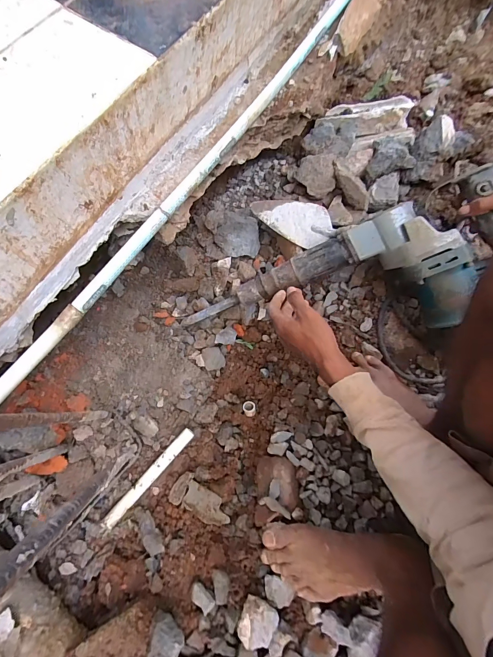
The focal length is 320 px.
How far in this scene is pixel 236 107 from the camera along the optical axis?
0.534m

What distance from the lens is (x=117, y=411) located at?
23.78 inches

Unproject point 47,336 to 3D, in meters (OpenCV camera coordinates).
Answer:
(-0.260, 0.008, 0.384)

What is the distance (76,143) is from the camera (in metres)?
0.303

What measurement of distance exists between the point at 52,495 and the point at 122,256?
44.5cm

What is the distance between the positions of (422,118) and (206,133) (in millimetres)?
581

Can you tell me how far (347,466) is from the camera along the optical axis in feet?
1.982

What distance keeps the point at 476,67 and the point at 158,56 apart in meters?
0.861

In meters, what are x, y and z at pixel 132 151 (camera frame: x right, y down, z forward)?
(-0.156, -0.238, 0.391)

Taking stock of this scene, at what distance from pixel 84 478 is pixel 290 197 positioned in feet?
2.183

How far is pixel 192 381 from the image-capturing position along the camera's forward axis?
64.3cm

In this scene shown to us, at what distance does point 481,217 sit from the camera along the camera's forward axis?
51.3 cm

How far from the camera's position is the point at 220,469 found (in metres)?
0.602

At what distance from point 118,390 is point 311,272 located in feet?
1.398

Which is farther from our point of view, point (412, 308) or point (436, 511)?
point (412, 308)

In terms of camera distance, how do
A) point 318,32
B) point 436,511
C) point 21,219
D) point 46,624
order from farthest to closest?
1. point 318,32
2. point 46,624
3. point 436,511
4. point 21,219

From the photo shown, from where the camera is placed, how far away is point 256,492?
57.8 cm

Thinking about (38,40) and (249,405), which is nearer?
(38,40)

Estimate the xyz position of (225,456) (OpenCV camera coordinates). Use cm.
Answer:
(-4.9, 23.0, 61.9)

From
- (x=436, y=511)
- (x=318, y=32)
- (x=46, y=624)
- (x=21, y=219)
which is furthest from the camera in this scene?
(x=318, y=32)

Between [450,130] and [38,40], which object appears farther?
[450,130]

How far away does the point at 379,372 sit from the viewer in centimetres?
57.7

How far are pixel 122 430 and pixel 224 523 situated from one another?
9.23 inches
